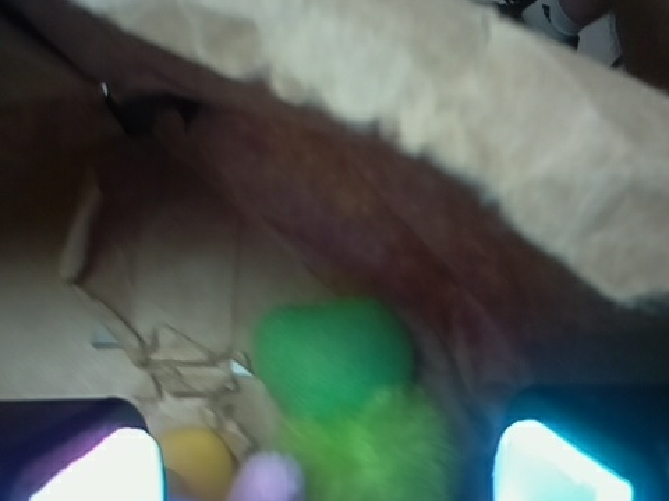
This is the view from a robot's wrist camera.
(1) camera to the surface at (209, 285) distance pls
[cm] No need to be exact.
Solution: 15 cm
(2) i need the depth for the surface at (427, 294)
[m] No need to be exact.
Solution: 0.15 m
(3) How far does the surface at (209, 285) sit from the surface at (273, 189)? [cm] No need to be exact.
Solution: 4 cm
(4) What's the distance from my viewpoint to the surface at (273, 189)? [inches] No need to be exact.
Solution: 6 in
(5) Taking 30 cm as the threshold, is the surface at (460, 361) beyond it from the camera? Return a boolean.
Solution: false
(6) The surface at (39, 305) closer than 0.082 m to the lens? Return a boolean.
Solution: false
